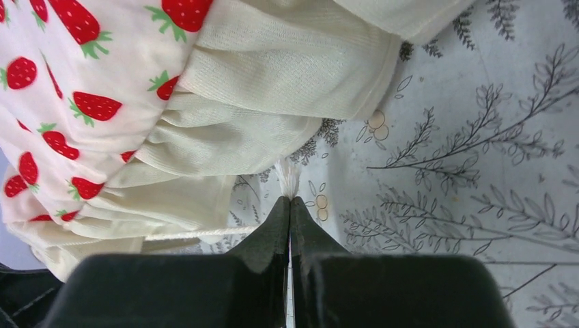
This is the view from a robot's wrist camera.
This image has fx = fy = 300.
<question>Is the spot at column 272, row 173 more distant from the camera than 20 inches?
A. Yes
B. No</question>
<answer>B</answer>
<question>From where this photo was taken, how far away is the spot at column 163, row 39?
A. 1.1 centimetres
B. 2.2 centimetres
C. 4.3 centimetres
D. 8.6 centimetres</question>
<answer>D</answer>
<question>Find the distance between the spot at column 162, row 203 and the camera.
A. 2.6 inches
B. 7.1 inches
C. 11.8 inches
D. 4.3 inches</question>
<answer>B</answer>
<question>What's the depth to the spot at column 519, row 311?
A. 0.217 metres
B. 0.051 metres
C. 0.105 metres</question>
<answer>C</answer>
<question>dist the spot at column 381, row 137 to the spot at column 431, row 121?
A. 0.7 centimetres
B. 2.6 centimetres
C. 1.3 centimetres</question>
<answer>B</answer>
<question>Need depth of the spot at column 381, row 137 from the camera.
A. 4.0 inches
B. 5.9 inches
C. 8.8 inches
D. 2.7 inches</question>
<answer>B</answer>
